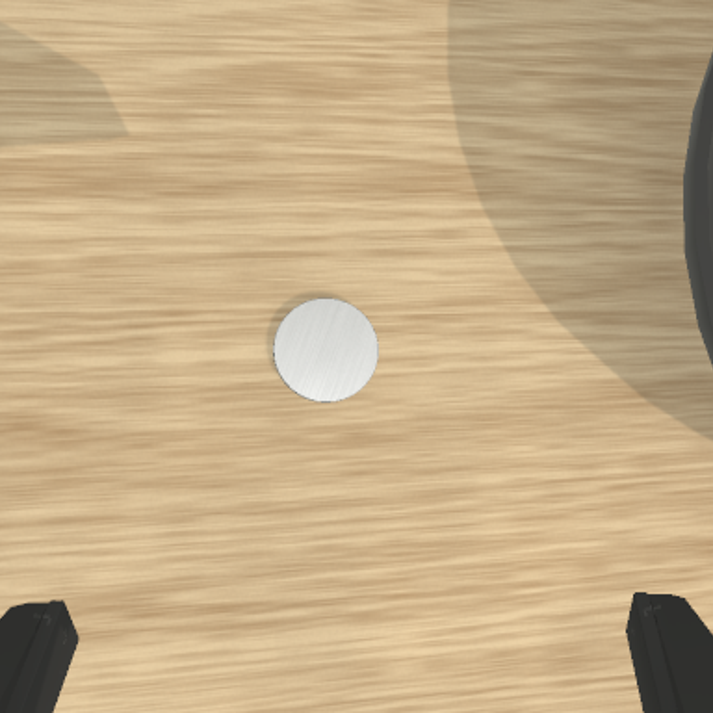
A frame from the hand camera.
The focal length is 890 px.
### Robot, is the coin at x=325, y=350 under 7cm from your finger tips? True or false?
false

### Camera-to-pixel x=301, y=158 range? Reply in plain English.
Looks like 20.9cm.

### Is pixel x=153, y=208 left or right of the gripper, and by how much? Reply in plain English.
Just about 5.2cm to the left.

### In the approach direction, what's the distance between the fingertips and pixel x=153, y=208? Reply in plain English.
Roughly 10.8cm.

